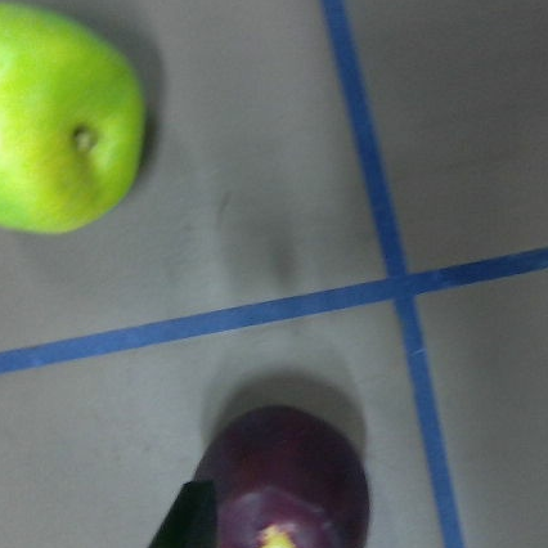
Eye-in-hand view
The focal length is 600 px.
how far is the apple at [40, 102] off the gripper centerline, left or right?
0.110 meters to the left

Is the apple at [40, 102] higher or lower than the gripper's aim point in the wrist camera, and by what distance?
0.109 meters up

Let me know the depth of the apple at [40, 102].
0.187 meters

